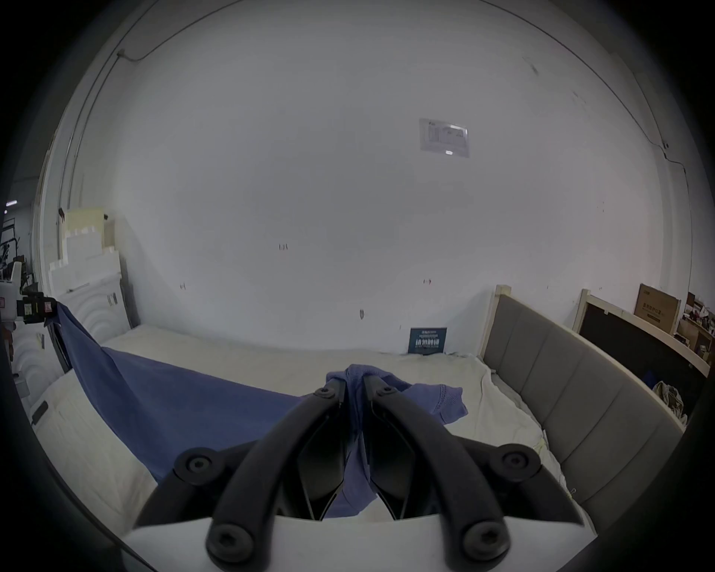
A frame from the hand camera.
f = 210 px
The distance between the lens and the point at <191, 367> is 66 centimeters.
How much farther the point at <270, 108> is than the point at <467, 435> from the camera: 24 centimeters.
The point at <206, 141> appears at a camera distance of 71 centimeters.
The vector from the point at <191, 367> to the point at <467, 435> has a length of 102 centimeters.
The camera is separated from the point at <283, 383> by 68 centimeters.
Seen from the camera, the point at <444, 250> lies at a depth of 83 centimeters.
